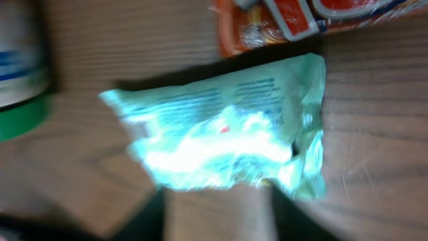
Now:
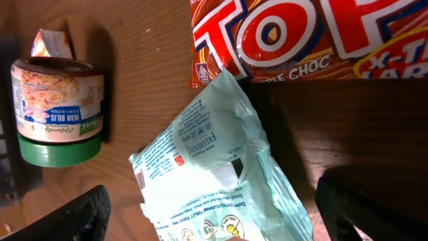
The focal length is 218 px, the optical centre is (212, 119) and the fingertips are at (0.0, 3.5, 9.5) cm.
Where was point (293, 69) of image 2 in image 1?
[388, 12]
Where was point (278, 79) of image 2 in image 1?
[358, 26]
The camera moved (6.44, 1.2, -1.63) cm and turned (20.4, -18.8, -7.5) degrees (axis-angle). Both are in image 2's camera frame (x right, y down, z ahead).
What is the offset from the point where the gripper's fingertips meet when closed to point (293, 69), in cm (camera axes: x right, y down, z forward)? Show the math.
In image 1: (388, 12)
Lens distortion: small
With the camera's turn undone = (388, 12) rotated by (-20.4, 18.8, 7.5) degrees = (535, 108)
Shift in x = 535 - 293 = 242 px
Pixels from centre = 535 - 212 = 323 px
Depth = (focal length * move right - pixels from centre * move ahead) / shift = (218 * 6.44 - 323 * (-1.63)) / 242 = (1403.92 - (-526.49)) / 242 = 1930.41 / 242 = 8.0 cm
Right of the camera = (x - centre x) * depth / focal length = (293 - 212) * 8.0 / 218 = 3.0 cm
Down from the camera = (y - centre y) * depth / focal length = (69 - 119) * 8.0 / 218 = -1.8 cm
From the fingertips = (right, down, depth) - fingertips = (3.0, -1.8, 8.0) - (0.0, 3.5, 9.5) = (3.0, -5.3, -1.5) cm
Is that point where the fingertips would close? no
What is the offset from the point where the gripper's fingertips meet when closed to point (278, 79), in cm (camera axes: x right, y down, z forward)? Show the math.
In image 1: (358, 26)
Lens distortion: small
With the camera's turn undone = (358, 26) rotated by (-20.4, 18.8, 7.5) degrees = (485, 122)
Shift in x = 485 - 278 = 207 px
Pixels from centre = 485 - 212 = 273 px
Depth = (focal length * move right - pixels from centre * move ahead) / shift = (218 * 6.44 - 273 * (-1.63)) / 207 = (1403.92 - (-444.99)) / 207 = 1848.91 / 207 = 8.9 cm
Right of the camera = (x - centre x) * depth / focal length = (278 - 212) * 8.9 / 218 = 2.7 cm
Down from the camera = (y - centre y) * depth / focal length = (79 - 119) * 8.9 / 218 = -1.6 cm
From the fingertips = (right, down, depth) - fingertips = (2.7, -1.6, 8.9) - (0.0, 3.5, 9.5) = (2.7, -5.1, -0.6) cm
Is that point where the fingertips would close? no
